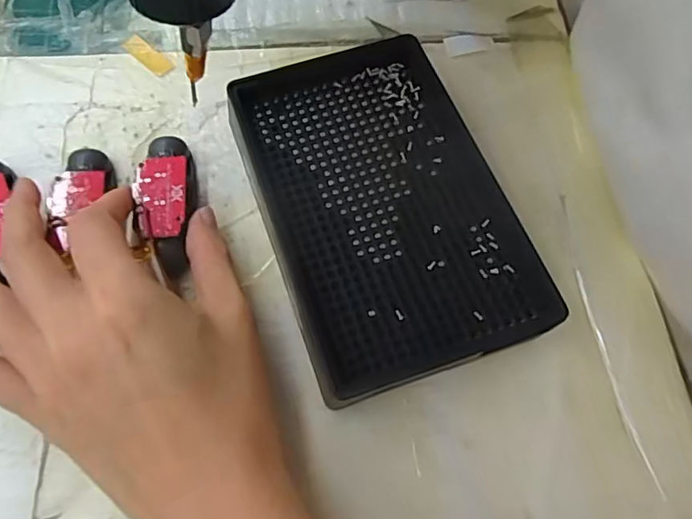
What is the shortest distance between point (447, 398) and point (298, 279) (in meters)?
0.073

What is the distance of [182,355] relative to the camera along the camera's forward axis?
17.2 centimetres

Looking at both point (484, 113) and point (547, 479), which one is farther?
point (484, 113)

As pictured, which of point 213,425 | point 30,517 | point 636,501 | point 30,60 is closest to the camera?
point 213,425

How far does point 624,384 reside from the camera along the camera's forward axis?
23.8 cm

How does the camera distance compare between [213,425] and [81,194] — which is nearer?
[213,425]

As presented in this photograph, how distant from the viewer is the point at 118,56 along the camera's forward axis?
0.863 feet

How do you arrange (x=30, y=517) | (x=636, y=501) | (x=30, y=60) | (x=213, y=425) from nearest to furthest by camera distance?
(x=213, y=425) → (x=30, y=517) → (x=636, y=501) → (x=30, y=60)

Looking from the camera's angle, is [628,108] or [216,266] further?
[628,108]

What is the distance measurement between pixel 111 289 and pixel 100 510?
85 millimetres

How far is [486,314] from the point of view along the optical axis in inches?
8.74

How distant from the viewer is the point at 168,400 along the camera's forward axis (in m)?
0.167

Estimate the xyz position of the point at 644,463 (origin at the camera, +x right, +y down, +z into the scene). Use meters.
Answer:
(0.106, 0.071, 0.228)

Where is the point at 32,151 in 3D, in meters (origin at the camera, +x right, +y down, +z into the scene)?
(-0.147, -0.051, 0.239)

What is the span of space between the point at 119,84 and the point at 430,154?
0.155 metres

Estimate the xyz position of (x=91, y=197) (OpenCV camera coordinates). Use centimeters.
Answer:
(-10.5, -2.6, 21.5)

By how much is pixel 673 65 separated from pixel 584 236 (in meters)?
0.075

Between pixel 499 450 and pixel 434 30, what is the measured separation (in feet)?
0.643

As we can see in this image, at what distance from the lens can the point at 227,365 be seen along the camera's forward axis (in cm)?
18.2

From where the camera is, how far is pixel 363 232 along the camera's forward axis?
228mm

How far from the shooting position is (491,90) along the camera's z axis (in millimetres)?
273

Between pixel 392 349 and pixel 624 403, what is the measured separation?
9.3cm

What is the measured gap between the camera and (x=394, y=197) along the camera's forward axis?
23.4 cm
